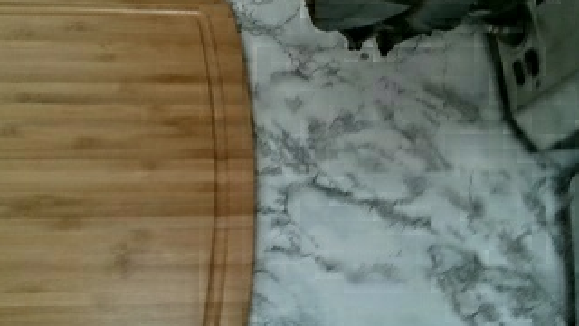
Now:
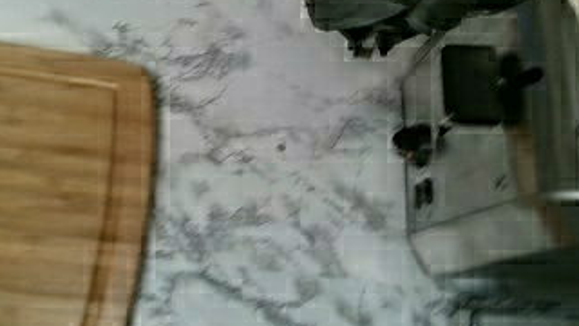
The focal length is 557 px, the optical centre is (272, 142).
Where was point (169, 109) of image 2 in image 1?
[249, 33]
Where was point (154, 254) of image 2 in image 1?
[263, 170]
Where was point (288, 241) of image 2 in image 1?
[389, 143]
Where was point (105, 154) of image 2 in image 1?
[202, 79]
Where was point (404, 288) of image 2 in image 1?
[509, 172]
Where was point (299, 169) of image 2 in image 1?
[386, 74]
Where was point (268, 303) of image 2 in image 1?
[381, 202]
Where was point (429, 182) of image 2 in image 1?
[533, 52]
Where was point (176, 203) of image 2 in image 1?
[274, 121]
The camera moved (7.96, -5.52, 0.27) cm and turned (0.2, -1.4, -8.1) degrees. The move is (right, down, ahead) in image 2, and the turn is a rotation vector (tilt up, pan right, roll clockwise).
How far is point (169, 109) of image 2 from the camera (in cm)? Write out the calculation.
Match in image 1: (249, 33)
Lens distortion: small
Corrected for the turn = (249, 33) rotated by (-0.2, 1.4, 8.1) degrees = (278, 34)
Parallax in x = 278 - 169 = 109 px
Pixels from centre = 278 - 272 = 6 px
Depth = (focal length · move right - pixels from centre · move ahead) / parallax = (557 · 7.96 - 6 · 0.27) / 109 = (4433.72 - 1.62) / 109 = 4432.1 / 109 = 40.7 cm
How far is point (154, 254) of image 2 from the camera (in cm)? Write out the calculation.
Match in image 1: (263, 170)
Lens distortion: small
Corrected for the turn = (263, 170) rotated by (-0.2, 1.4, 8.1) degrees = (273, 171)
Parallax in x = 273 - 154 = 119 px
Pixels from centre = 273 - 272 = 1 px
Depth = (focal length · move right - pixels from centre · move ahead) / parallax = (557 · 7.96 - 1 · 0.27) / 119 = (4433.72 - 0.27) / 119 = 4433.45 / 119 = 37.3 cm
